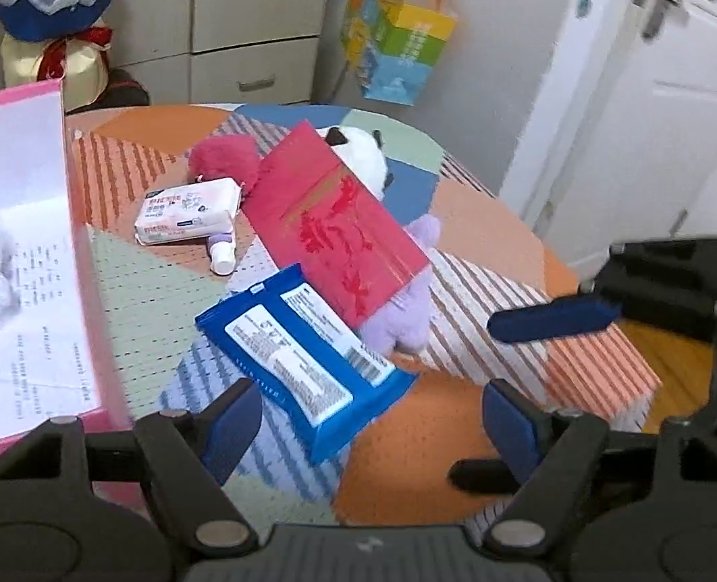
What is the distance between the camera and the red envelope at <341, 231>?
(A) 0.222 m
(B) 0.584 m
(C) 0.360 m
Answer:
C
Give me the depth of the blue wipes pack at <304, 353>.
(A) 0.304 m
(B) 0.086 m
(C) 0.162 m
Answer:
A
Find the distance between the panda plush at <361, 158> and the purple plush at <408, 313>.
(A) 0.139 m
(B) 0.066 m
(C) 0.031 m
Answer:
A
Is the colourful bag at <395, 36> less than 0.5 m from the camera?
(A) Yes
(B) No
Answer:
B
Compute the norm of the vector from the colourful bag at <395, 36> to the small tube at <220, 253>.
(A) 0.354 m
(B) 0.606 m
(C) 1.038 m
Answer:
B
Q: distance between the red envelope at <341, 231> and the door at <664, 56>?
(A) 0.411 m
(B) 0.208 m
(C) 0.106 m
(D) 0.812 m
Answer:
D
